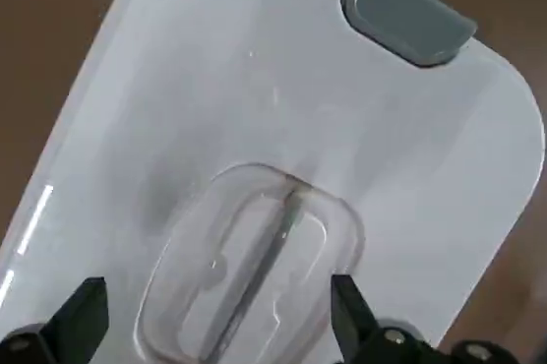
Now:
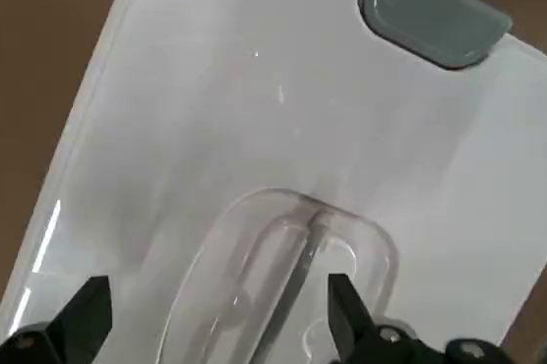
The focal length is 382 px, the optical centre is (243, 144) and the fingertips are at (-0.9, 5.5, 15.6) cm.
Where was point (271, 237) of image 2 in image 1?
[249, 207]
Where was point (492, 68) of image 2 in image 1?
[458, 69]
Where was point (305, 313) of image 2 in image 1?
[277, 281]
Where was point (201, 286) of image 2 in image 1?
[182, 250]
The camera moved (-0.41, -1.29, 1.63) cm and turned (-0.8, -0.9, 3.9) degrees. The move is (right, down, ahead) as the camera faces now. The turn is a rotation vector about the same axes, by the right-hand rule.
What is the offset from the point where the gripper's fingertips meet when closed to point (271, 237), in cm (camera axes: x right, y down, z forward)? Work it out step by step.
Match in image 1: (249, 207)
Lens distortion: small
Corrected for the turn = (249, 207) rotated by (0.8, 0.9, -3.9) degrees = (259, 201)
Parallax in y = 201 - 237 = -36 px
Pixels from centre = 201 - 144 = 57 px
Depth = (focal length × move down - pixels from centre × move ahead) / parallax = (382 × (-1.29) - 57 × 1.63) / (-36) = (-492.78 - 92.91) / (-36) = -585.69 / (-36) = 16.3 cm
Right of the camera = (x - centre x) × depth / focal length = (271 - 243) × 16.3 / 382 = 1.2 cm
Down from the camera = (y - centre y) × depth / focal length = (237 - 144) × 16.3 / 382 = 4.0 cm
Offset = (right, down, depth) - fingertips = (1.2, 4.0, 16.3) - (-0.9, 5.5, 15.6) = (2.1, -1.5, 0.7) cm
Between the fingers? maybe
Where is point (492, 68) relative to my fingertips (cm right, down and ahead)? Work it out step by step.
Match in image 1: (458, 69)
Lens distortion: small
Corrected for the turn = (458, 69) rotated by (0.8, 0.9, -3.9) degrees = (461, 48)
Parallax in x = 461 - 492 = -31 px
Pixels from centre = 461 - 243 = 218 px
Depth = (focal length × move right - pixels from centre × move ahead) / parallax = (382 × (-0.41) - 218 × 1.63) / (-31) = (-156.62 - 355.34) / (-31) = -511.96 / (-31) = 16.5 cm
Right of the camera = (x - centre x) × depth / focal length = (492 - 243) × 16.5 / 382 = 10.8 cm
Down from the camera = (y - centre y) × depth / focal length = (68 - 144) × 16.5 / 382 = -3.3 cm
Offset = (right, down, depth) - fingertips = (10.8, -3.3, 16.5) - (-0.9, 5.5, 15.6) = (11.7, -8.8, 0.9) cm
Between the fingers? no
